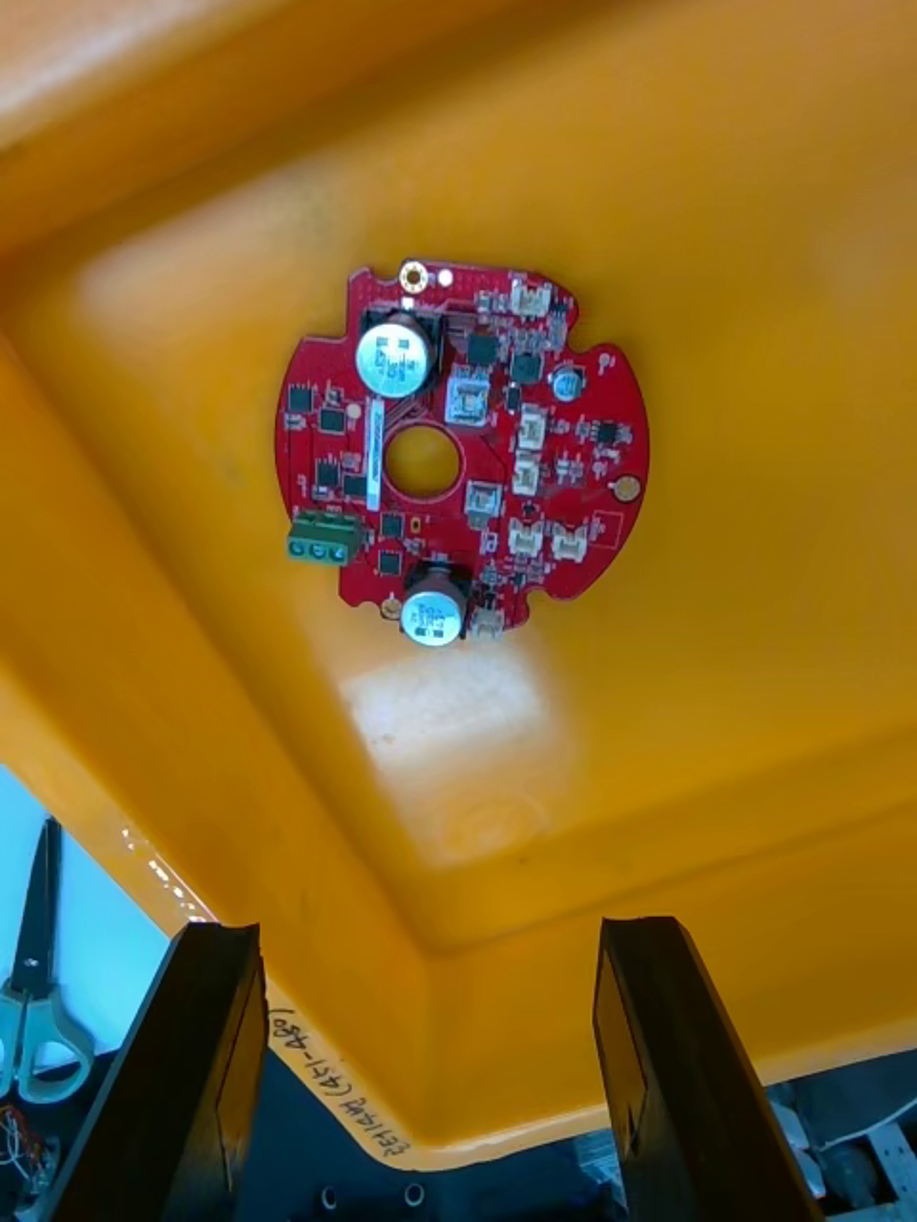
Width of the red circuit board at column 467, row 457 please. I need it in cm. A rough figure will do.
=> ~9 centimetres
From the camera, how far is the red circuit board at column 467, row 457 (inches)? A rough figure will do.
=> ~7 inches
